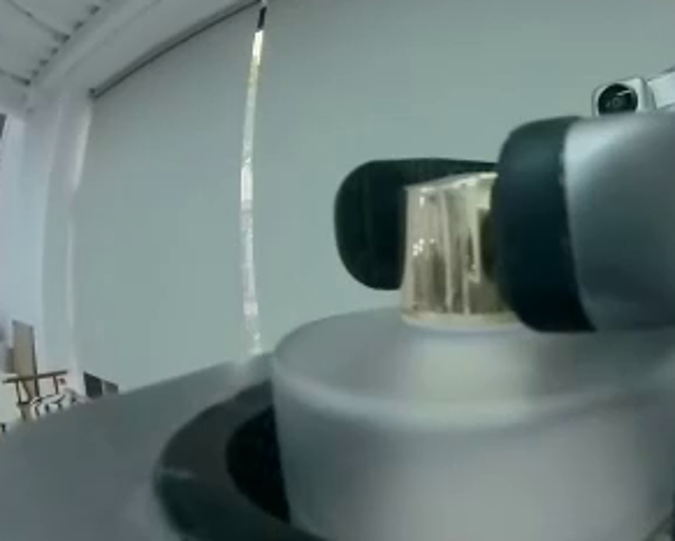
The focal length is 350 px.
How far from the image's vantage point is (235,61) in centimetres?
152.0

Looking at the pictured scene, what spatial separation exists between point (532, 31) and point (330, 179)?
33.68 inches

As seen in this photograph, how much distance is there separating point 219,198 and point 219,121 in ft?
1.140

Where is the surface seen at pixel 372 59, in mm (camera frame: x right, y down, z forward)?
(79, -746, 1129)

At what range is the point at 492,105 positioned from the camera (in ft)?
2.944

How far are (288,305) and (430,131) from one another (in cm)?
77.5

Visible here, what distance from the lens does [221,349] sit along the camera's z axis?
1.531 m

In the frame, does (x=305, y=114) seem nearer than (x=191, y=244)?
Yes

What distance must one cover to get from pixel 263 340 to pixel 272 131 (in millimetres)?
781

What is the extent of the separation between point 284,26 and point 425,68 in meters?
0.756

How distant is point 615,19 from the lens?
645 mm

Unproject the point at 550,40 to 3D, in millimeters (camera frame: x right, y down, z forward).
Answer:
(616, -701, 774)

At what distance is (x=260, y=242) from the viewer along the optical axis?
1.398 meters

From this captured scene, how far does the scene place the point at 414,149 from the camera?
3.440ft

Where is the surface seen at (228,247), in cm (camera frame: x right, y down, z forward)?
(-43.3, -8.1, 149.3)

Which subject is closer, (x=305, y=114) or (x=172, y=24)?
(x=305, y=114)

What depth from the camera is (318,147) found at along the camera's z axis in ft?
4.099

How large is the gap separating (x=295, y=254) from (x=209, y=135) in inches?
28.82

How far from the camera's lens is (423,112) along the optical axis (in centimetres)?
102.5

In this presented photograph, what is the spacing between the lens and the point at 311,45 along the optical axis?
128.0cm
